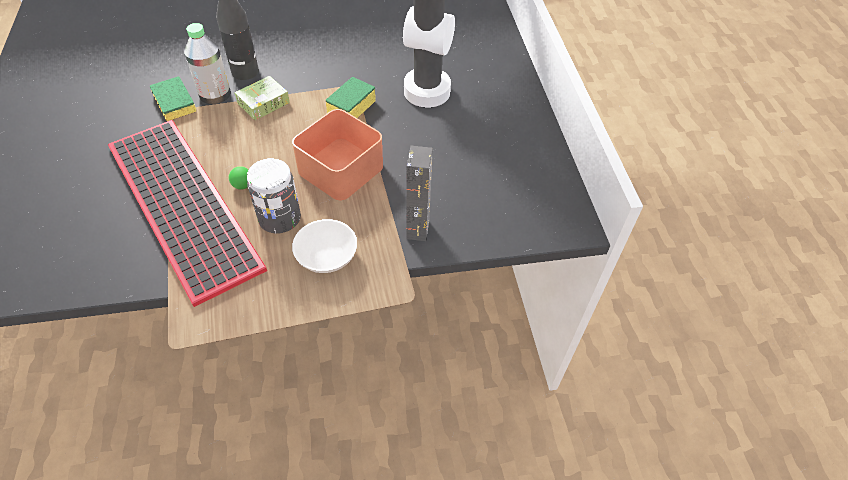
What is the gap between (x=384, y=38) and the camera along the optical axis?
145.8cm

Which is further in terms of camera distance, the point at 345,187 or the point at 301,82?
the point at 301,82

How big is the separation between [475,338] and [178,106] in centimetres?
92.5

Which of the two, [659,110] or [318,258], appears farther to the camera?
[659,110]

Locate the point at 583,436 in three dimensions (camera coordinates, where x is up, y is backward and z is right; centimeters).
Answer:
(-47.8, -150.8, 38.8)

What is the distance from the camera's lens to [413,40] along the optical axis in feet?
3.943

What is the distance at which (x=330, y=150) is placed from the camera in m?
1.223

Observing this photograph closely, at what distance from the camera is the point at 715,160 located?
82.41 inches

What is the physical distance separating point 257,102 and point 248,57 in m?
0.127

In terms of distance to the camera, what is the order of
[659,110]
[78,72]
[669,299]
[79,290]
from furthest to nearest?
[659,110] > [669,299] > [78,72] > [79,290]

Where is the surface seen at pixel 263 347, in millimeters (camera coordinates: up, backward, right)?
(-283, -1632, -423)

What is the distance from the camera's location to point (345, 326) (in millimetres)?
1675

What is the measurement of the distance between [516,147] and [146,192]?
709 millimetres

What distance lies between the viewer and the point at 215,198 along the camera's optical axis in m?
1.123

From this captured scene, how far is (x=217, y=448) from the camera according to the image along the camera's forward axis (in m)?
1.469

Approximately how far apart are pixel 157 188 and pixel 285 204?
27.2 cm

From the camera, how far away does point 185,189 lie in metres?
1.137

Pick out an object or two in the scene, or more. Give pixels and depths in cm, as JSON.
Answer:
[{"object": "bottle", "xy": [206, 66], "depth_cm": 123.1}, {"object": "box", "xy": [418, 192], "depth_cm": 99.7}]
